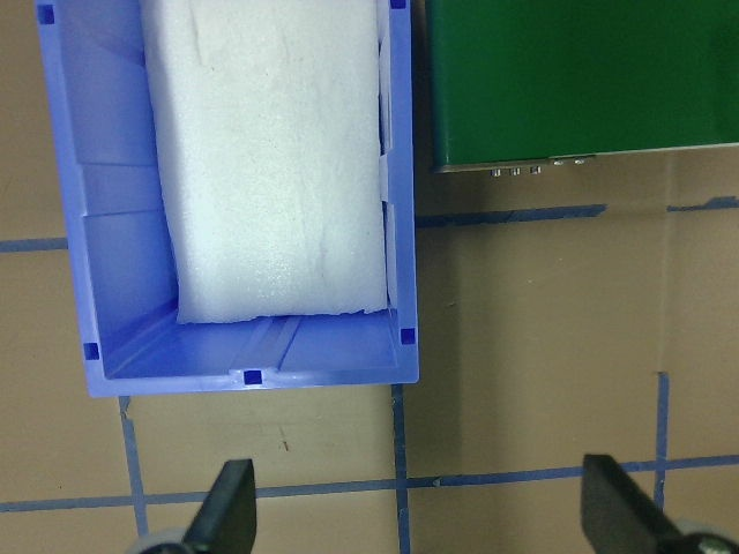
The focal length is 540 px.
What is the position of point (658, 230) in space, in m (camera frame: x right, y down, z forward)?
(0.242, -0.041, 0.465)

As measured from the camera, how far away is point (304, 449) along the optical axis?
49.9 cm

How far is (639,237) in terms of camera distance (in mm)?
465

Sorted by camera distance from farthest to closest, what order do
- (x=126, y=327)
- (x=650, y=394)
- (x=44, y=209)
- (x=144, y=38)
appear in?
(x=650, y=394) → (x=44, y=209) → (x=144, y=38) → (x=126, y=327)

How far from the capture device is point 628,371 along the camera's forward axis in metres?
0.49

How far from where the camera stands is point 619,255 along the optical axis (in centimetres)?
46.9

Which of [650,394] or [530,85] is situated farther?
[650,394]

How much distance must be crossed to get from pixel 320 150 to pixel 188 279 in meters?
0.15

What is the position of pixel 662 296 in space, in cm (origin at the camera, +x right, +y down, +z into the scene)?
(25.2, 1.6, 47.8)

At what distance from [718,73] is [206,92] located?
366mm

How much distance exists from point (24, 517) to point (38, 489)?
3.4 centimetres

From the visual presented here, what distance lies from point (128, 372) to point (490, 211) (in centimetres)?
30.2

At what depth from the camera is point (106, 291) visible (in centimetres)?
34.0

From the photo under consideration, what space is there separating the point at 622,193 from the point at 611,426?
0.711 feet

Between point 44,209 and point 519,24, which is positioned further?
point 44,209

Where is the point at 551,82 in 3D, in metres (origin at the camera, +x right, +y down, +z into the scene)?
(0.119, -0.135, 0.370)

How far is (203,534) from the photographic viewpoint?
10.7 cm

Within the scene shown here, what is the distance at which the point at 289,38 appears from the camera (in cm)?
39.1

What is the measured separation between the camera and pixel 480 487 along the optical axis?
0.51 m

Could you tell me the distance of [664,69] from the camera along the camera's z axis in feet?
1.22

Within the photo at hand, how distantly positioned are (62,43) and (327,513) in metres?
0.43

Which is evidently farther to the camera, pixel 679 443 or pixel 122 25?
pixel 679 443

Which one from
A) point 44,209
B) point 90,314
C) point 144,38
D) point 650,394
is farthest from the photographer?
point 650,394
